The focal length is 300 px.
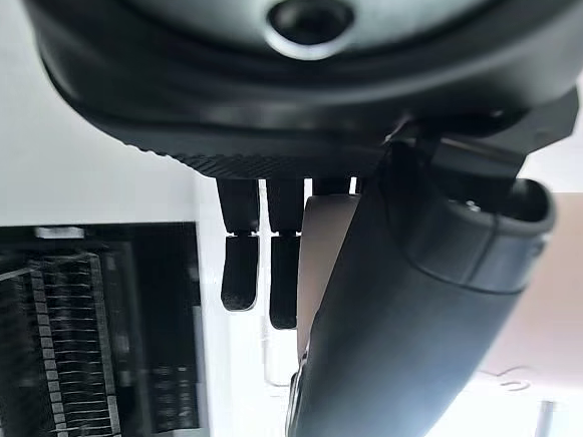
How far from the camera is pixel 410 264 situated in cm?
6.0

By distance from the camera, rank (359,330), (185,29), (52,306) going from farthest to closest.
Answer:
(52,306) > (359,330) > (185,29)

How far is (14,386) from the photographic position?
470mm

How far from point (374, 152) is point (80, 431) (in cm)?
66.3

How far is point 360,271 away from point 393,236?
0.01m

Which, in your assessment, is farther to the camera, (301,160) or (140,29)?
(301,160)

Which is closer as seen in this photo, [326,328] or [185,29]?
[185,29]

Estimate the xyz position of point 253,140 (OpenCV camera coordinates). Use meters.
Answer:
(-0.008, -0.017, 0.067)

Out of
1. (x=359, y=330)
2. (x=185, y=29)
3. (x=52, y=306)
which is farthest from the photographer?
(x=52, y=306)

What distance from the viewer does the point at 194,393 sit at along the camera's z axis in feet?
1.61

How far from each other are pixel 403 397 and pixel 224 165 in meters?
0.08

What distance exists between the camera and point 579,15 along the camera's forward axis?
0.04 metres

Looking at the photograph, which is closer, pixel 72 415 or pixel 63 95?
pixel 63 95

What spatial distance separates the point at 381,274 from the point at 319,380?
0.124 ft

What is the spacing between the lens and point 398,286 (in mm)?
63

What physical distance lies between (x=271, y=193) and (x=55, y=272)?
46.8 cm

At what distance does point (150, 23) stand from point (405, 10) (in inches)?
1.51

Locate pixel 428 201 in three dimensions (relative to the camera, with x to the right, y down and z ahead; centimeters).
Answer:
(2.6, -0.3, 5.5)

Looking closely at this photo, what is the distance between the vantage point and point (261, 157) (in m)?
0.08

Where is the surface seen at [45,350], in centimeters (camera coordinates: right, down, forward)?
(-37.2, 20.1, 47.4)

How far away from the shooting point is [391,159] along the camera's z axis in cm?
6.3

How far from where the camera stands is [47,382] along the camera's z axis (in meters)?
0.48

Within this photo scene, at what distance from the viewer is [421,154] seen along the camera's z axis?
57 millimetres
